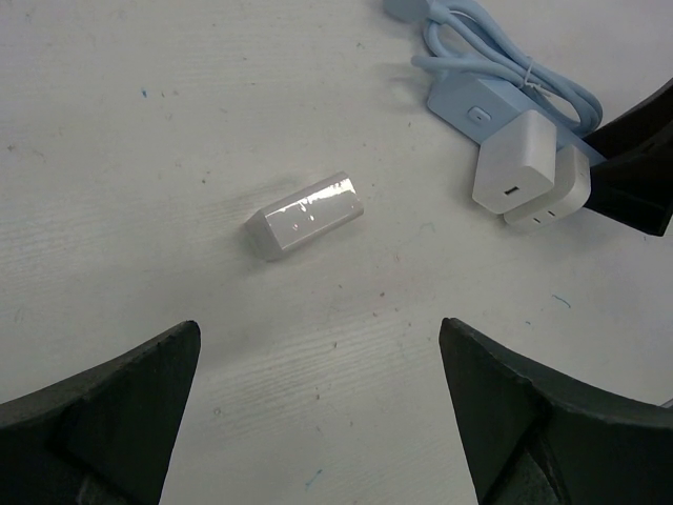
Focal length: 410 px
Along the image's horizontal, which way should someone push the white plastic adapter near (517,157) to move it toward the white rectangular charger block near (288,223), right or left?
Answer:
left
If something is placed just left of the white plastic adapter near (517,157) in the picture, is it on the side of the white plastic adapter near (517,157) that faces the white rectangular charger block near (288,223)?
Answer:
yes
